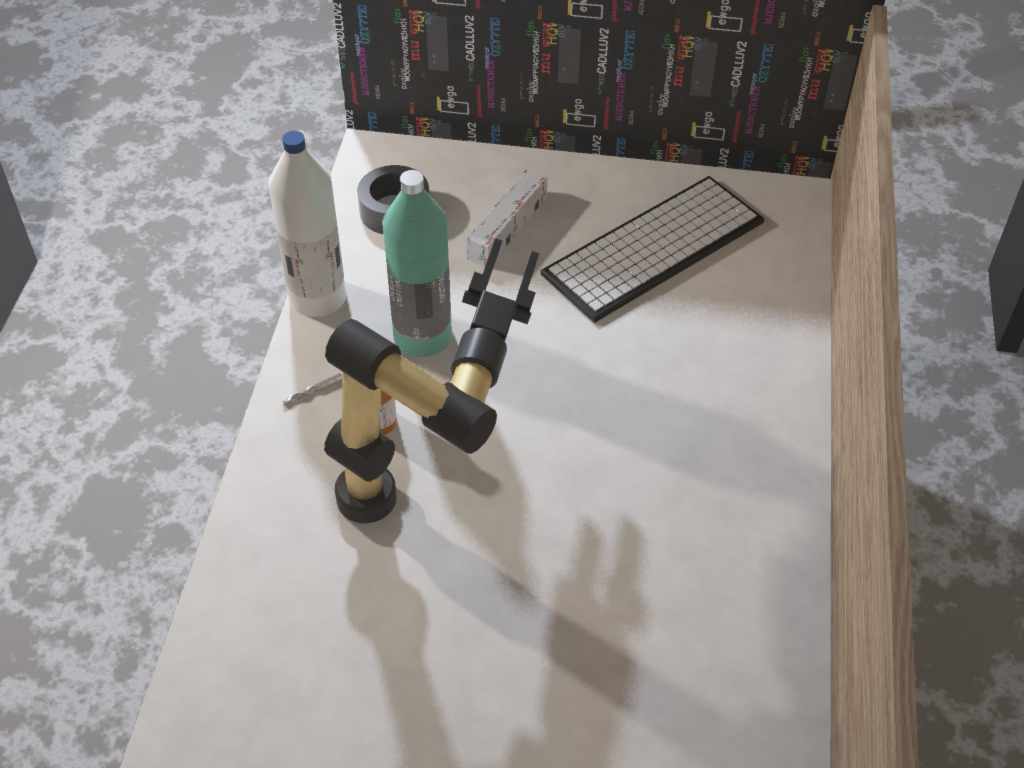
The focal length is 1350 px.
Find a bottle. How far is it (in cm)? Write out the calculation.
Position in the image: (307, 230)
Endpoints: (276, 227), (336, 219)
Size in the image = sqrt((336 - 276)^2 + (227 - 219)^2) = 61 px
Physical size ≈ 8.6 cm
Depth = focal length * physical size / size in the image = 1350 * 8.6 / 61 = 190.3 cm
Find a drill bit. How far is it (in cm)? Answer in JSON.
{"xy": [314, 388], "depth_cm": 194.7}
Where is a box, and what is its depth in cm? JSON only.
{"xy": [507, 216], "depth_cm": 212.3}
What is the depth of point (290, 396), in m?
1.936
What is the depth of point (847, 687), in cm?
154.0
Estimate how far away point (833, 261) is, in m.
2.101
